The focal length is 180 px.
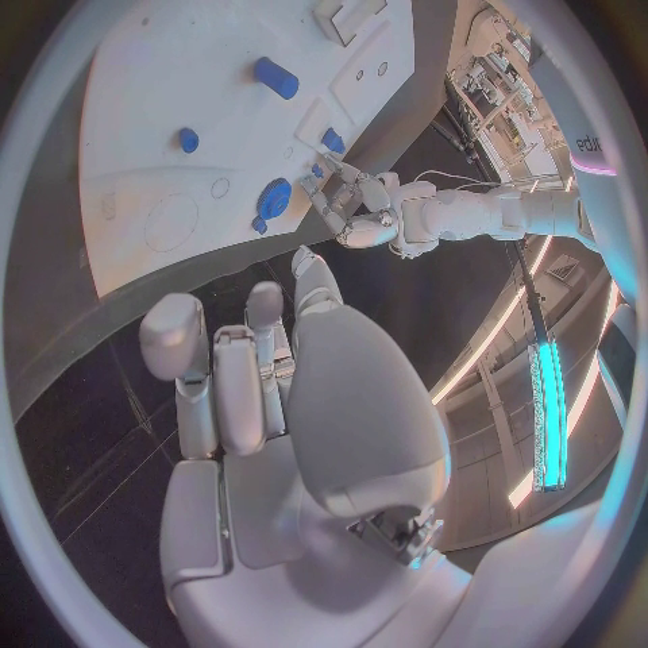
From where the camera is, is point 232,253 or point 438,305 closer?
point 232,253

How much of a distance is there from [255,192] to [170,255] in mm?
133

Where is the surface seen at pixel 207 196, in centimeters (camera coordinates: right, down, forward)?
(-12.4, -11.4, 16.4)

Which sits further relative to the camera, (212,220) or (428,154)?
(428,154)

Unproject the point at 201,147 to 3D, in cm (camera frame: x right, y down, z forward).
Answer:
(-10.5, -12.8, 11.6)

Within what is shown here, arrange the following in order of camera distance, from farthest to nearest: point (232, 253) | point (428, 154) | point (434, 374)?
point (434, 374) → point (428, 154) → point (232, 253)

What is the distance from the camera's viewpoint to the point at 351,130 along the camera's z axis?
9.78 inches

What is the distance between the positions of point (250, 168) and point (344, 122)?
165 millimetres

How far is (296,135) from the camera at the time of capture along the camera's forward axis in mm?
188

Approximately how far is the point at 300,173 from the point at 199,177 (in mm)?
173

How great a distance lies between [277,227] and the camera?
1.147ft

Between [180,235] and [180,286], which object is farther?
[180,286]

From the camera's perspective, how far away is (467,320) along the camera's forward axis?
822 mm

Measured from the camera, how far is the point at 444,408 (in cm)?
228.6

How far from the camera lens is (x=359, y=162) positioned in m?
0.380

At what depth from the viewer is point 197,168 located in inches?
5.08

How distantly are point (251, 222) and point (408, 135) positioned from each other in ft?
1.861

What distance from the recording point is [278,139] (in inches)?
6.93

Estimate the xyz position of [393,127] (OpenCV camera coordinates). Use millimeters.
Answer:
(190, -392, 331)

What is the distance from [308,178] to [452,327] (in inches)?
39.08

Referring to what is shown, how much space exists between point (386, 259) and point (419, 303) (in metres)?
0.253

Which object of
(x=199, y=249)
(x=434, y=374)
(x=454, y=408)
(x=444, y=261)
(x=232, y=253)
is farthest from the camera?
(x=454, y=408)

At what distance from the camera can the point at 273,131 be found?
16.1cm
